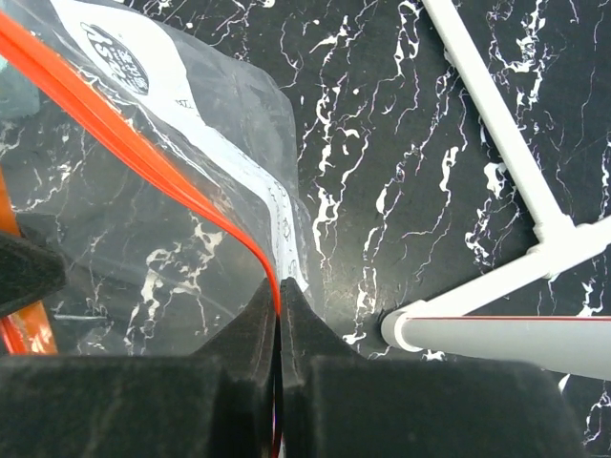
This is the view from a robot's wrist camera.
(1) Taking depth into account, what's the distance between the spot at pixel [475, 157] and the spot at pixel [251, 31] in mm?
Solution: 276
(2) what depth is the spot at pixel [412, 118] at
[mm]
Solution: 450
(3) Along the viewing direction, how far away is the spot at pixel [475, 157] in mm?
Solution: 452
